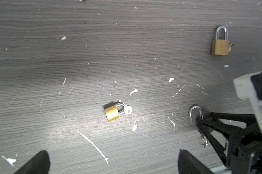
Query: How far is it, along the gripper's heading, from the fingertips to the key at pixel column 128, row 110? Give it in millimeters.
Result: The key at pixel column 128, row 110 is 122 mm ahead.
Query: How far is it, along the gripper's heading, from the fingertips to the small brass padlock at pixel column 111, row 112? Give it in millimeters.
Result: The small brass padlock at pixel column 111, row 112 is 105 mm ahead.
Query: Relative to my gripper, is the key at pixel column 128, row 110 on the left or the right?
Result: Going by the photo, right.
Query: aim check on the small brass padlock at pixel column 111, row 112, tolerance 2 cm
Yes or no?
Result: no
